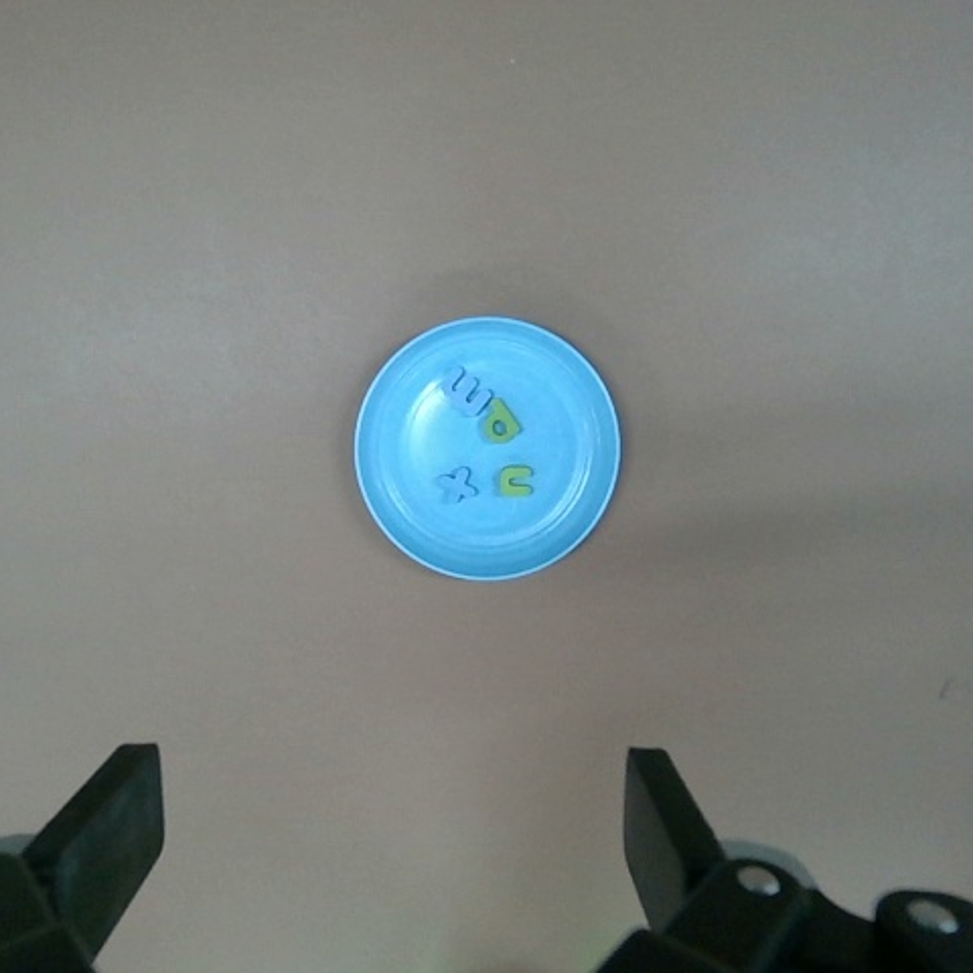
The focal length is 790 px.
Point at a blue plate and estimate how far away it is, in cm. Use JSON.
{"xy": [406, 436], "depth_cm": 61.3}
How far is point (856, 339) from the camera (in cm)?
59.6
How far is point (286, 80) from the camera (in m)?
0.577
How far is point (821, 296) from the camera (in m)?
0.591
